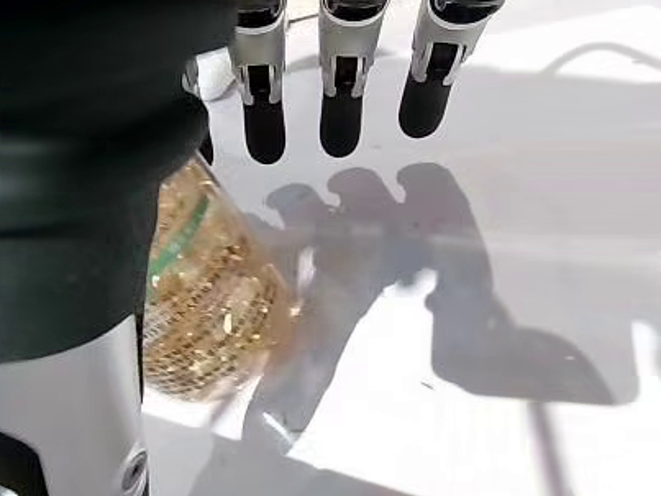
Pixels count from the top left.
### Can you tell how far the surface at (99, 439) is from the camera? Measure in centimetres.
6.4 centimetres from the camera.

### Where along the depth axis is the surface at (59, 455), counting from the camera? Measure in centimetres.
It's about 6.2 centimetres away.

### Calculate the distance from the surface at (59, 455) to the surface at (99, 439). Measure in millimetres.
5 millimetres

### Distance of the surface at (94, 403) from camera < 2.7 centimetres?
No.

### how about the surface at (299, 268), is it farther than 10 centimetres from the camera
Yes.

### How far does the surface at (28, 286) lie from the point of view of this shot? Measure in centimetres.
It's 5.1 centimetres away.

